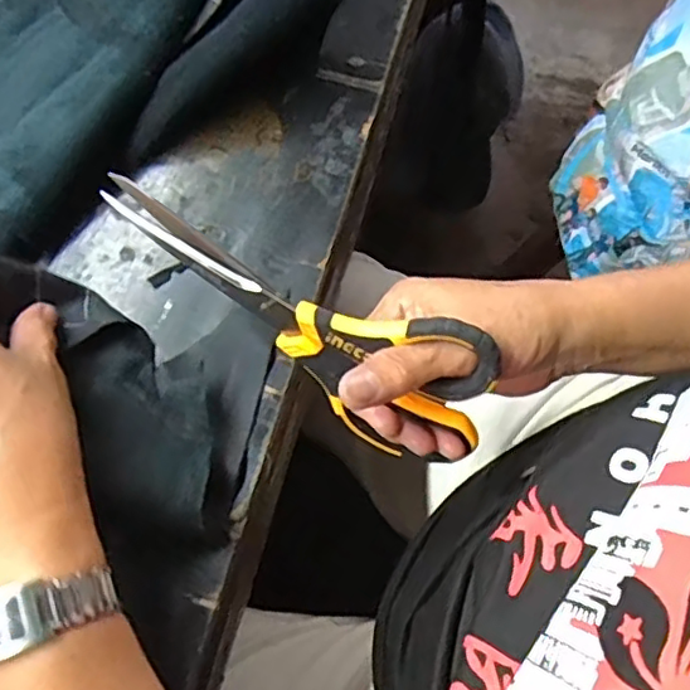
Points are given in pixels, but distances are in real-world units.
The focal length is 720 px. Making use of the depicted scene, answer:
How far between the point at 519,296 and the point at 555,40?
4.096ft

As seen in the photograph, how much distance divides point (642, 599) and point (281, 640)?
0.336m

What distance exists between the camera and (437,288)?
33.6 cm

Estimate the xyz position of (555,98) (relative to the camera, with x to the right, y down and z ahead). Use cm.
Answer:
(38.7, -45.1, 131.5)

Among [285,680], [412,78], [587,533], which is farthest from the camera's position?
[412,78]

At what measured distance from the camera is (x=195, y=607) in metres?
0.331

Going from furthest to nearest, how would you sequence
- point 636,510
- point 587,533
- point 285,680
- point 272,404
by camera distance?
point 285,680
point 272,404
point 587,533
point 636,510

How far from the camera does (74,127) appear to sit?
1.265ft

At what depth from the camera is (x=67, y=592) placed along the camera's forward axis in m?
0.258

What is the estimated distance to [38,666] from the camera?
0.246 metres

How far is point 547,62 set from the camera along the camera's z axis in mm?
1367

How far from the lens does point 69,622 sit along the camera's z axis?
0.254m

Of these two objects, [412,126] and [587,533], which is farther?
[412,126]

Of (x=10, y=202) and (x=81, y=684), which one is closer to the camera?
(x=81, y=684)

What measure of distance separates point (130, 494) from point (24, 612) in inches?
3.34

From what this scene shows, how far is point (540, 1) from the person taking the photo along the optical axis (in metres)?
1.421

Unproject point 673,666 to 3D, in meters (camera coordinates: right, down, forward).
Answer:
(0.091, 0.089, 0.198)

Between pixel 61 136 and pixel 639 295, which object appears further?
pixel 61 136

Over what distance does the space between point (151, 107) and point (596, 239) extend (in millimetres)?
381

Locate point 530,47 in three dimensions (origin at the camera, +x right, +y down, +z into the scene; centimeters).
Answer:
(36.3, -58.2, 140.3)

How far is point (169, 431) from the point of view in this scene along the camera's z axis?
339 mm

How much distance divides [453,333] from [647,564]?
4.76 inches

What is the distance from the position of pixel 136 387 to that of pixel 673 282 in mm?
261
